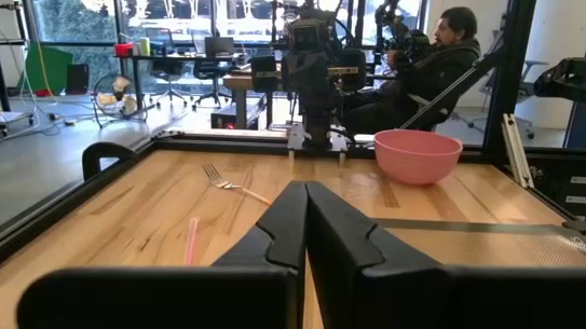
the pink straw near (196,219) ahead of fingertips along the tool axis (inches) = 13
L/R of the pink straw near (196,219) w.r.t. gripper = left
